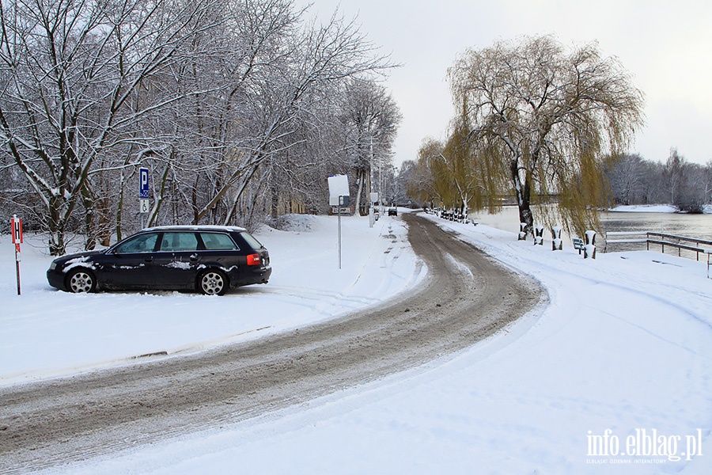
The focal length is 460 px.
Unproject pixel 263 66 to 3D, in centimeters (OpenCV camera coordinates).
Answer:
(-368, -676, 1811)

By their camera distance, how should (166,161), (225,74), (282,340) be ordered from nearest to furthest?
(282,340) → (166,161) → (225,74)

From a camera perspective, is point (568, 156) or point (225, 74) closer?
point (225, 74)

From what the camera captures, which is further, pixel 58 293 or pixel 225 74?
pixel 225 74

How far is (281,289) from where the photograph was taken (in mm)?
10859

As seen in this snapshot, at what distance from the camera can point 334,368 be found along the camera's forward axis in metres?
5.62

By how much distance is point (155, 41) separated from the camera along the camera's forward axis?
41.8 ft

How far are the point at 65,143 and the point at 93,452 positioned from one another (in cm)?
1115

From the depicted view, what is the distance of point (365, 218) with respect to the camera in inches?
2068

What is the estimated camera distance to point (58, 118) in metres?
13.9

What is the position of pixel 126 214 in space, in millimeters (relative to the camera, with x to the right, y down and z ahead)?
(-9736, -955, 19359)

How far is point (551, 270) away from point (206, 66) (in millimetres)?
13350

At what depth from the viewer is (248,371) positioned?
218 inches

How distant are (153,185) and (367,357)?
14.9 meters

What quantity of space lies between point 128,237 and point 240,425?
24.7ft

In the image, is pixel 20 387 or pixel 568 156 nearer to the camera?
pixel 20 387

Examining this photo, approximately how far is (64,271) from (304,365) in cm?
680

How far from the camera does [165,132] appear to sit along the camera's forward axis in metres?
15.1

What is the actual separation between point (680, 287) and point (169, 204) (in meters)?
19.0

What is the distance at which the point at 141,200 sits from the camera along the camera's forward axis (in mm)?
11141

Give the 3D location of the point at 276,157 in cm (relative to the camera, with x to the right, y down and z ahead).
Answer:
(-380, -380, 2186)

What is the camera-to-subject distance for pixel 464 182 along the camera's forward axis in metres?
27.9

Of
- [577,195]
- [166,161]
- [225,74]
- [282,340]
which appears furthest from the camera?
[577,195]
